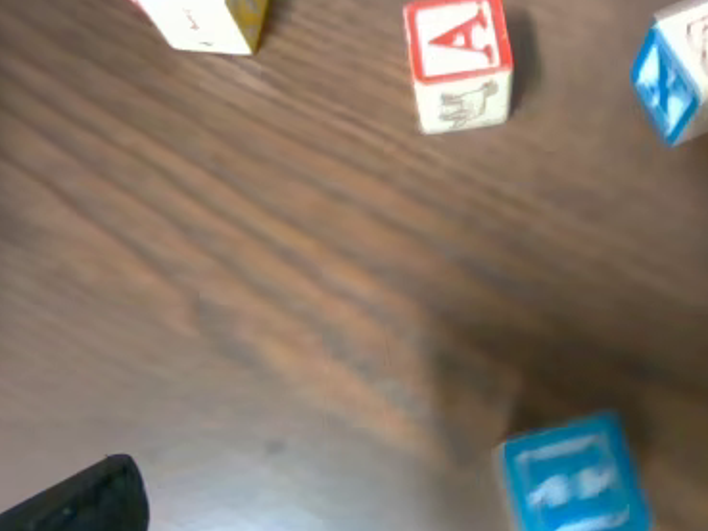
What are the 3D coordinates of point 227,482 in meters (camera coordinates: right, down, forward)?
(-0.037, 0.066, 0.193)

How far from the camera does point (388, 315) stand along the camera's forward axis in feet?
0.650

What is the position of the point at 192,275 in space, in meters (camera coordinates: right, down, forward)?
(-0.052, 0.003, 0.215)

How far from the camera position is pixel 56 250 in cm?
22.7

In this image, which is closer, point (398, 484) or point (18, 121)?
point (398, 484)

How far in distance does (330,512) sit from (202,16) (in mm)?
165

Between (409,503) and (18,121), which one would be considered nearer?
(409,503)

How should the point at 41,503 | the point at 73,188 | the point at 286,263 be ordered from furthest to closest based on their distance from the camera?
the point at 73,188 → the point at 286,263 → the point at 41,503

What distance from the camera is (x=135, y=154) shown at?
0.762 ft

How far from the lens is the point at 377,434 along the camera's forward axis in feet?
0.618

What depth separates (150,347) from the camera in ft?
0.690

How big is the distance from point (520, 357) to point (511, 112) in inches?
3.33

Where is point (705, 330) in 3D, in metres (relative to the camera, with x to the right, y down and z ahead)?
(0.108, 0.020, 0.178)

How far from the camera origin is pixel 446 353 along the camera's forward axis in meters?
0.191

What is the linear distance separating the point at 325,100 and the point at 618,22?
0.355 ft

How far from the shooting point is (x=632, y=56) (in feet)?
0.681

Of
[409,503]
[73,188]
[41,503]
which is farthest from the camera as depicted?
[73,188]

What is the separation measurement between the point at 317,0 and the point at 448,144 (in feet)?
0.254

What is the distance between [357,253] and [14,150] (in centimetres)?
13.3

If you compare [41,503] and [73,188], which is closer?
[41,503]

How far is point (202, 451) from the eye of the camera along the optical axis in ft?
0.647

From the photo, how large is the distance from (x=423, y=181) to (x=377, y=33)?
2.40 inches

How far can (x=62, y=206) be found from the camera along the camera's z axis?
0.232m
